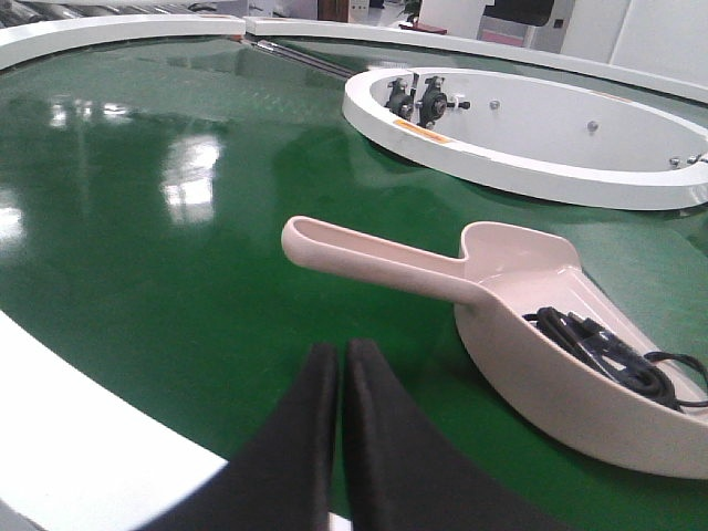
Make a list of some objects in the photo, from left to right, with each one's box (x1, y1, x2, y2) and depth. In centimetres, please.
- pink dustpan: [282, 217, 708, 479], 44.7 cm
- white oval tray: [342, 67, 708, 210], 115.1 cm
- black metal part: [385, 77, 414, 121], 98.7 cm
- black metal part: [418, 76, 448, 128], 106.9 cm
- black cable bundle: [524, 306, 708, 412], 35.8 cm

